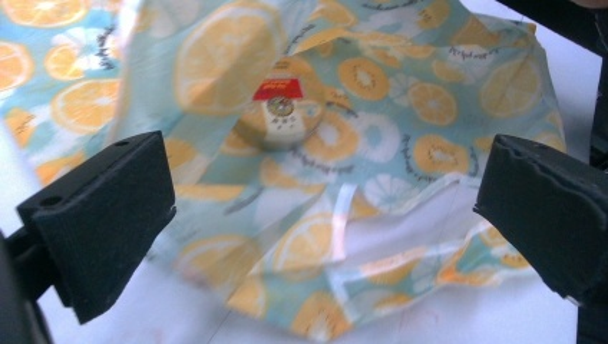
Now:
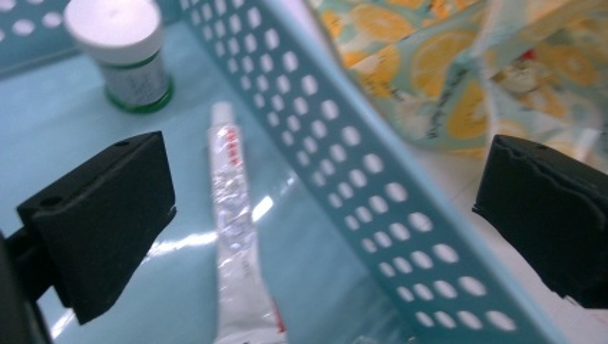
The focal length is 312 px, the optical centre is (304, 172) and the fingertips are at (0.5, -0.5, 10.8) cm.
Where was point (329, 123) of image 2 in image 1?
out of view
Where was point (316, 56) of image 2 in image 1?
out of view
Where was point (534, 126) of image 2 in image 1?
[256, 225]
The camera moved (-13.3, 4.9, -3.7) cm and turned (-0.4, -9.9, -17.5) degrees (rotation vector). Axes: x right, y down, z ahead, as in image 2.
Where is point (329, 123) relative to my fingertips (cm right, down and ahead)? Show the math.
In image 1: out of view, so can't triangulate
Depth ~ 14.1 cm
Right of the camera = (x - centre x) * depth / focal length = (329 - 304) * 14.1 / 312 = 1.1 cm
Down from the camera = (y - centre y) * depth / focal length = (123 - 172) * 14.1 / 312 = -2.2 cm
From the fingertips = (right, down, depth) - fingertips = (1.1, -2.2, 14.1) - (0.5, -0.5, 10.8) = (0.6, -1.7, 3.3) cm
Between the fingers? no
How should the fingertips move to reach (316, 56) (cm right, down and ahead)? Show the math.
In image 1: out of view, so can't triangulate
Depth ~ 12.9 cm
Right of the camera = (x - centre x) * depth / focal length = (316 - 304) * 12.9 / 312 = 0.5 cm
Down from the camera = (y - centre y) * depth / focal length = (56 - 172) * 12.9 / 312 = -4.8 cm
From the fingertips = (right, down, depth) - fingertips = (0.5, -4.8, 12.9) - (0.5, -0.5, 10.8) = (0.0, -4.3, 2.1) cm
Between the fingers? no
